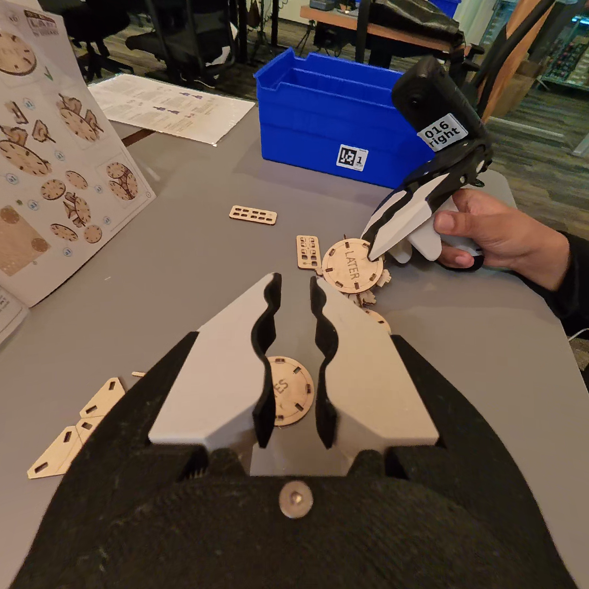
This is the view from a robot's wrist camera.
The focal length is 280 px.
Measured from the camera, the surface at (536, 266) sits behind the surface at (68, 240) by 52 millimeters.
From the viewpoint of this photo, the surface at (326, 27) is 1453 millimeters away.
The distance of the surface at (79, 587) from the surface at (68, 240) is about 284 millimeters.
